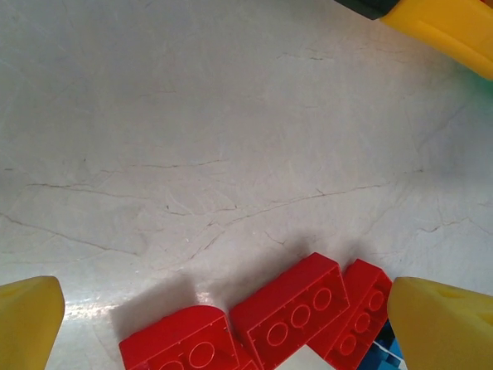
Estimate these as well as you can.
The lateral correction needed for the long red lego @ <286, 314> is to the right.
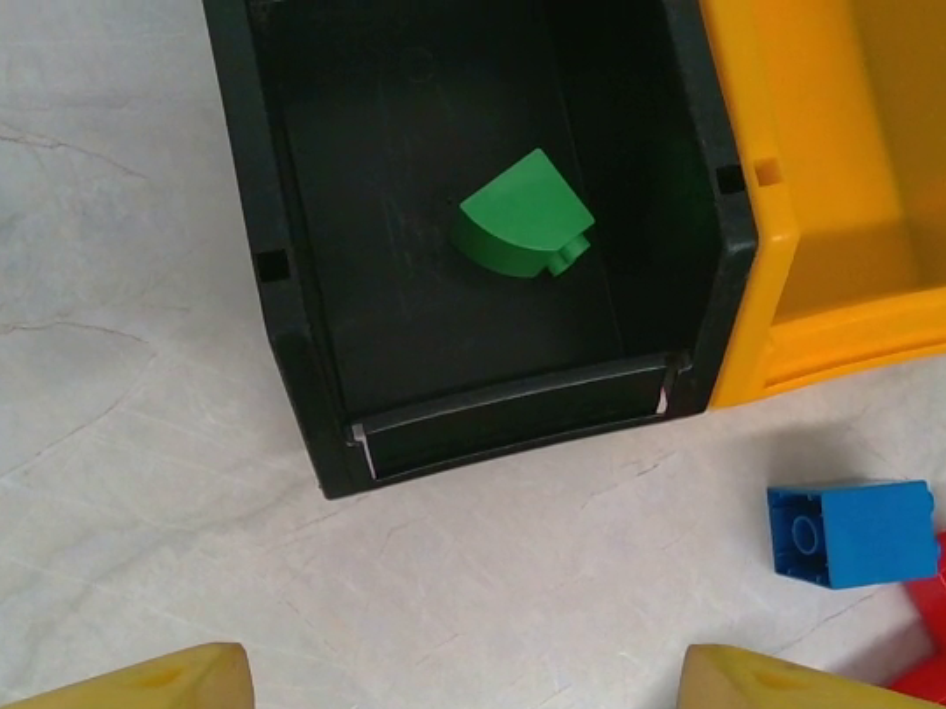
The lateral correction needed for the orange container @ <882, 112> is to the right.
